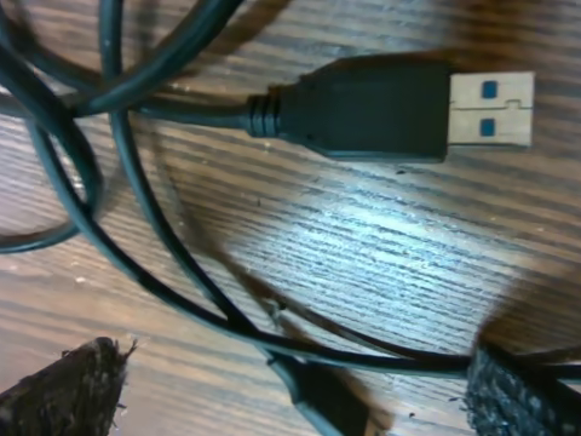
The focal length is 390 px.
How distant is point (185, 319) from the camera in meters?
0.128

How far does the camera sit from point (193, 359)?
0.455 feet

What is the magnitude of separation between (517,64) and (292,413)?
0.124 m

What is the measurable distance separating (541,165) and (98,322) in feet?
0.488

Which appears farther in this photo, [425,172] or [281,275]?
[281,275]

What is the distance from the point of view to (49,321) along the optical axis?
0.160 m

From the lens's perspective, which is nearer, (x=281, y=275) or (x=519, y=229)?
(x=519, y=229)

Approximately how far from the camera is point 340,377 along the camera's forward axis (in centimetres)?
11.8

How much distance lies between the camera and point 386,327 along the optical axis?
3.99 inches

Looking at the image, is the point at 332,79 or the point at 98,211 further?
the point at 98,211

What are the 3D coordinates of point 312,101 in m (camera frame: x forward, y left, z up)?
(0.067, -0.004, 0.020)

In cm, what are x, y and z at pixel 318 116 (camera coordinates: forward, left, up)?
(6.8, -0.5, 1.7)

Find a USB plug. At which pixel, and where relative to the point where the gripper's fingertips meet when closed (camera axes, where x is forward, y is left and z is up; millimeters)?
[403, 109], offset (-32, -16, 52)

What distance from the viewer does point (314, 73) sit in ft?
0.241

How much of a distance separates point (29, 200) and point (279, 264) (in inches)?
3.23

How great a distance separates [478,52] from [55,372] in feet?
0.304

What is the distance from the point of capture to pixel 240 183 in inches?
3.65

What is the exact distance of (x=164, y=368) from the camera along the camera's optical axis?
5.86 inches

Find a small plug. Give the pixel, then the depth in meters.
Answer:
[323,400], 0.114 meters
